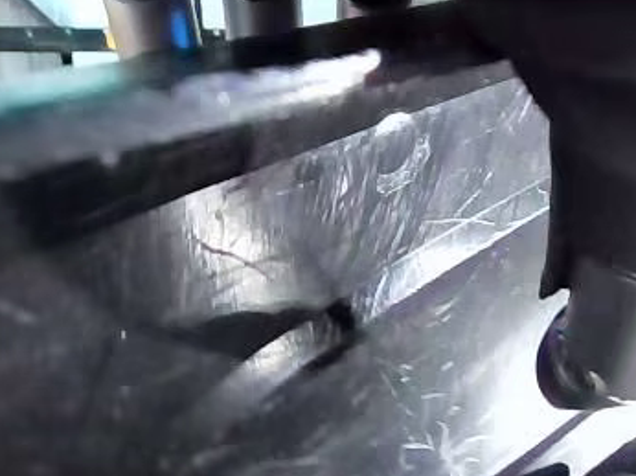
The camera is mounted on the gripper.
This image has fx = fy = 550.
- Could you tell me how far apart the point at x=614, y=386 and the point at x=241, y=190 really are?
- The estimated distance from the point at x=241, y=190 to the point at x=614, y=386 is 8.3 cm.
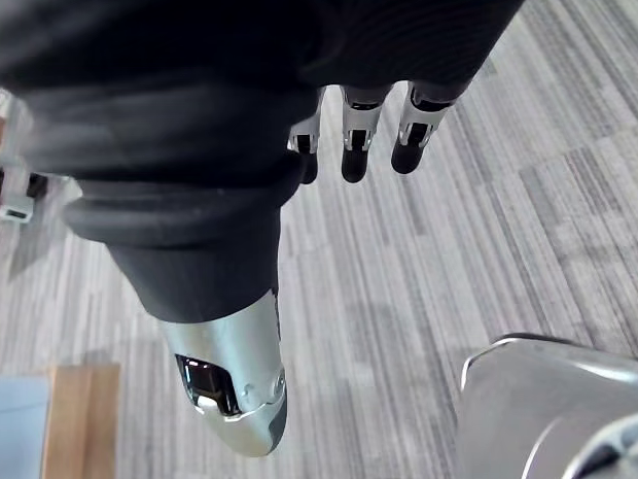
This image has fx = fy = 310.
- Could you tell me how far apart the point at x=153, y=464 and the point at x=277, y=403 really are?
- The estimated distance from the point at x=277, y=403 to the point at x=153, y=464 is 114.3 cm.
